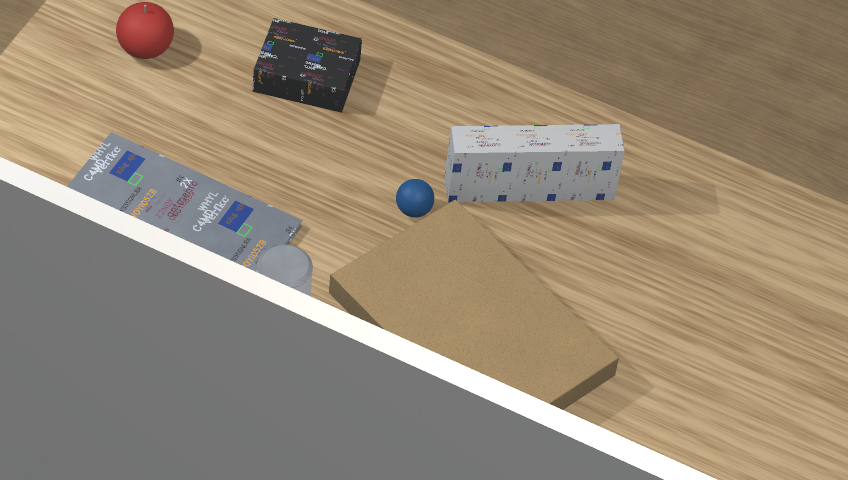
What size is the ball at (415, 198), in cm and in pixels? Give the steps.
Physical size: about 3.9 cm
Opposite edges: (415, 179), (415, 217)
Size in pixels = 217 - 179 = 38 px
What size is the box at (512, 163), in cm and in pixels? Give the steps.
Physical size: about 17.9 cm
Opposite edges: (446, 164), (621, 162)
Size in pixels = sqrt((621 - 446)^2 + (164 - 162)^2) = 175 px
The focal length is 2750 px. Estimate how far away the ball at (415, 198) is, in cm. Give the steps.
Distance from the camera = focal length * physical size / size in pixels = 2750 * 3.9 / 38 = 282.2 cm
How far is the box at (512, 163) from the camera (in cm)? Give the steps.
Distance from the camera = focal length * physical size / size in pixels = 2750 * 17.9 / 175 = 281.3 cm
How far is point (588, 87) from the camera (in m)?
4.033
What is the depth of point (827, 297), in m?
2.811
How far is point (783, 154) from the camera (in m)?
3.981
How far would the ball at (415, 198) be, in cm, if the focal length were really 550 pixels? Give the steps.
Distance from the camera = focal length * physical size / size in pixels = 550 * 3.9 / 38 = 56.4 cm
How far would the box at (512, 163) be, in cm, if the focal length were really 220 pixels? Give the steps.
Distance from the camera = focal length * physical size / size in pixels = 220 * 17.9 / 175 = 22.5 cm
